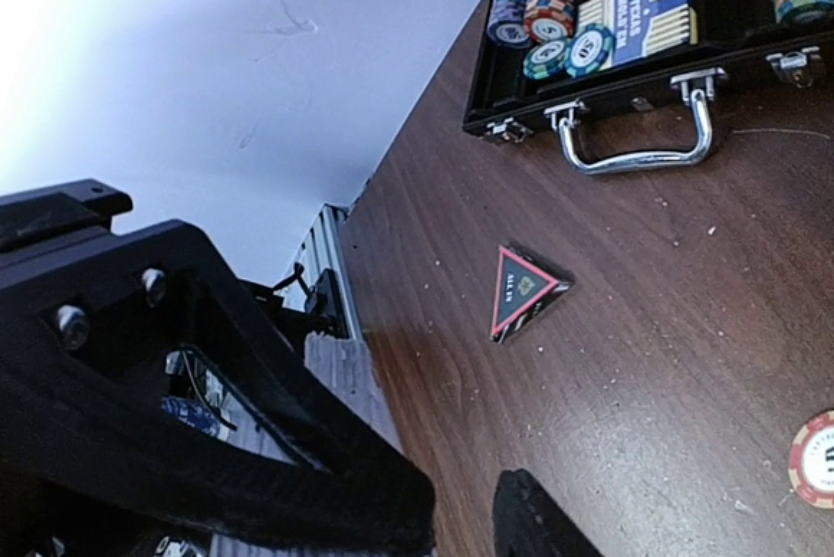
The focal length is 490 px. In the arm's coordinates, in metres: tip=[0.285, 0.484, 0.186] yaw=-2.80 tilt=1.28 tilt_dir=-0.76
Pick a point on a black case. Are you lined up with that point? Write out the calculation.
Black case: pixel (745, 49)
Where the gripper would land if lowered vertically: (715, 470)
Error right in the picture ≈ 0.100 m
Error up in the picture ≈ 0.162 m
Picture right, in the arm's axes = (cos(yaw), sin(yaw)) = (cos(-2.80), sin(-2.80)) = (-0.942, -0.335)
Picture up, in the arm's axes = (-sin(yaw), cos(yaw)) = (0.335, -0.942)
Move = error right × picture right + error up × picture up = 0.100 × (-0.942, -0.335) + 0.162 × (0.335, -0.942) = (-0.040, -0.186) m
Target = tip + move = (0.285, 0.484) + (-0.040, -0.186) = (0.245, 0.298) m
Length of the move = √((-0.040)² + (-0.186)²) = 0.190 m
Lined up (within 0.02 m)? 0.190 ≥ 0.02, so no
